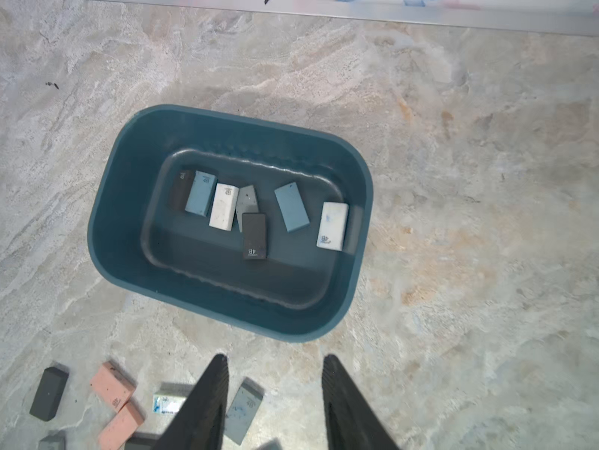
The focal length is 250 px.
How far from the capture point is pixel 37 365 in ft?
0.862

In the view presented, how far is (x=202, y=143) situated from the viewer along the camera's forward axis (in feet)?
0.908

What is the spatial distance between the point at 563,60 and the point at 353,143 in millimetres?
230

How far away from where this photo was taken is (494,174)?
0.275 metres

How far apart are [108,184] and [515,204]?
398 mm

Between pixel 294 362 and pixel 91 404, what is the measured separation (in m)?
0.226

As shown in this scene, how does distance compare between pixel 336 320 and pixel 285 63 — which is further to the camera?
pixel 285 63

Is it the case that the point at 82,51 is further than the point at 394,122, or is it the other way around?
the point at 82,51

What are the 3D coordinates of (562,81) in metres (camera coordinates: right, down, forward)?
(0.270, -0.139, 0.288)

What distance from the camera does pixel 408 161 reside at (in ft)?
0.920

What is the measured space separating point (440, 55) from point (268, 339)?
34.5 centimetres

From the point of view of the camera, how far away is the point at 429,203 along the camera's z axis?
0.273 m

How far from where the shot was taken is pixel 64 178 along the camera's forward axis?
296 millimetres

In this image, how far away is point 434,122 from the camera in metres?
0.286

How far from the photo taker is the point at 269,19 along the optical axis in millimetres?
314

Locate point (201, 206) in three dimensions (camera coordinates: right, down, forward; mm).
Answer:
(-109, -19, 269)

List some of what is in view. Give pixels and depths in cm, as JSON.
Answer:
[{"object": "white eraser", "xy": [332, 225], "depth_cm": 25.8}, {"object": "box", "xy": [117, 233], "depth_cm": 24.1}]
